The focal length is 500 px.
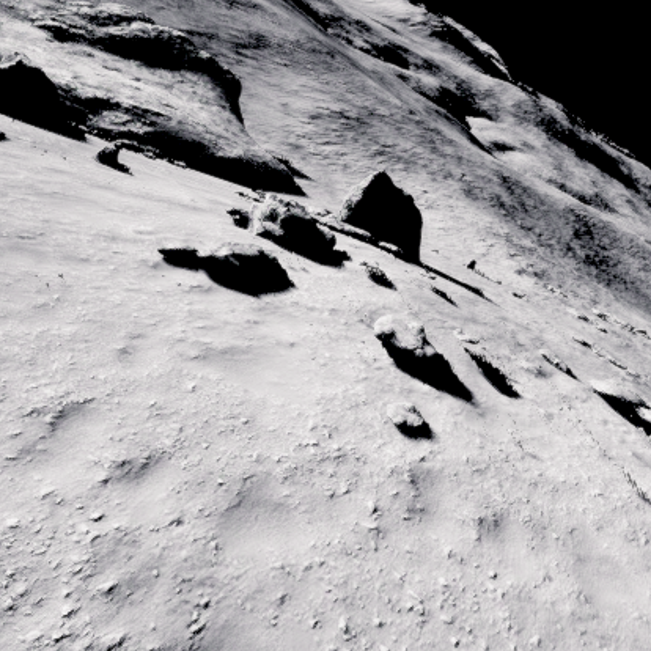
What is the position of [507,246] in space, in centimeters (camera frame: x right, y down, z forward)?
(1645, -730, 4366)

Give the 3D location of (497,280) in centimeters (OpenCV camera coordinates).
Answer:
(938, -253, 2651)

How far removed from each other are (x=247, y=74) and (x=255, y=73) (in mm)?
2081

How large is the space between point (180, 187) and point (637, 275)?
81.4m

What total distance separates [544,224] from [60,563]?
74784mm

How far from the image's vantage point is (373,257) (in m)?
14.3

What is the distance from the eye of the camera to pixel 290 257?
11577 millimetres

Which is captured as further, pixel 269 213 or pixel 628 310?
pixel 628 310

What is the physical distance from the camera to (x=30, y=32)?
3087 centimetres

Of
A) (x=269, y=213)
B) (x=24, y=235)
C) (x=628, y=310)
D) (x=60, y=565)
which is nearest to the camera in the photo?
(x=60, y=565)

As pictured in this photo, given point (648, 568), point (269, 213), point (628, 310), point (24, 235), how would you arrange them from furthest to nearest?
point (628, 310) → point (269, 213) → point (24, 235) → point (648, 568)

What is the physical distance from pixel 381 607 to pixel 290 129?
4996 cm

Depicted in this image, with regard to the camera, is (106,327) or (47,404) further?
(106,327)

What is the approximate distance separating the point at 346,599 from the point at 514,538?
239 centimetres

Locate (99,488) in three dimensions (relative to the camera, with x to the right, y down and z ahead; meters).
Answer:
(-2.21, 1.56, 5.44)

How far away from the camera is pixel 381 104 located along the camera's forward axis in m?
74.8

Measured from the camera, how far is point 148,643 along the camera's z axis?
4484 mm

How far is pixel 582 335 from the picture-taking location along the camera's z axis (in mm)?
22081

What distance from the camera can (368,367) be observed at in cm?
851

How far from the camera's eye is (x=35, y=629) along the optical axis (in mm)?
4366

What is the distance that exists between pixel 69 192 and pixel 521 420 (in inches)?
400

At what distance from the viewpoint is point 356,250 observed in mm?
14550

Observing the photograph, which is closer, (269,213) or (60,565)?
(60,565)
